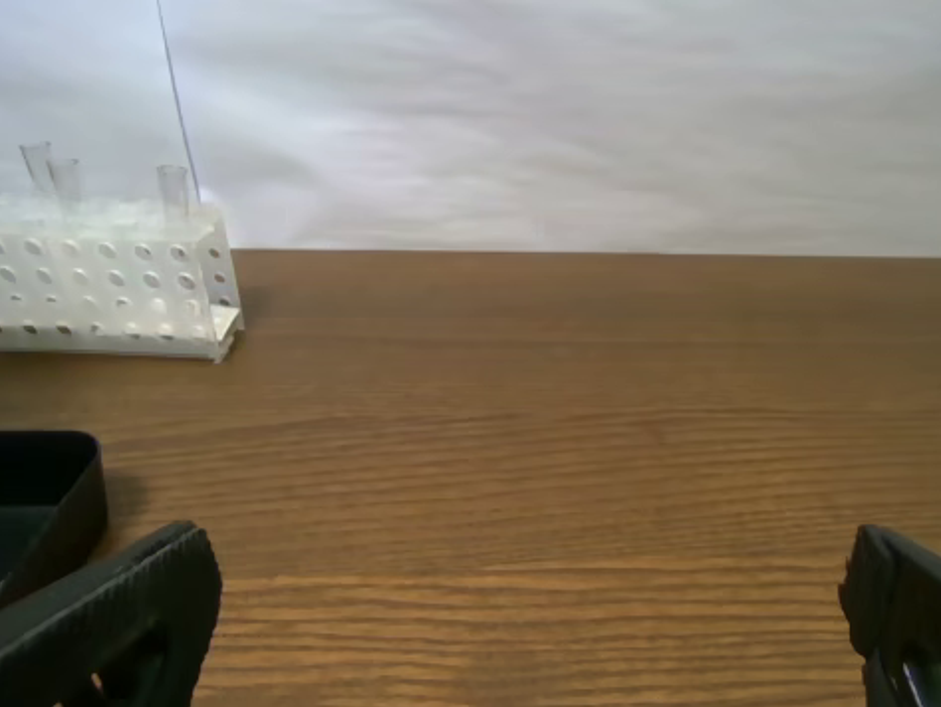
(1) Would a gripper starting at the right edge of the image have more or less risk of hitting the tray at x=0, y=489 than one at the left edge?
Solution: Less
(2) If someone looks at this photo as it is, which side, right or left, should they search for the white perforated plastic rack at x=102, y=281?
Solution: Left
